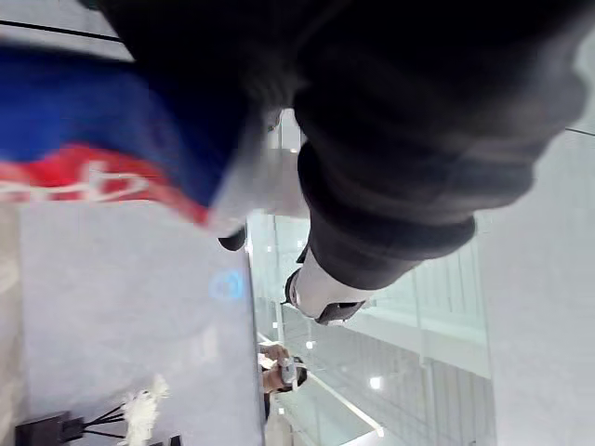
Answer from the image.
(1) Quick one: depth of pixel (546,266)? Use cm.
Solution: 78 cm
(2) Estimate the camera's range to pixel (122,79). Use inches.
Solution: 3 in
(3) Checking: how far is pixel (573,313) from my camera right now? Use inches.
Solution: 32 in
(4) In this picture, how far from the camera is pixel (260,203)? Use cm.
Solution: 12 cm
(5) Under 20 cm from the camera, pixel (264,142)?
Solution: yes
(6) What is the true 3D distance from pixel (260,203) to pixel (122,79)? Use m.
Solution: 0.06 m
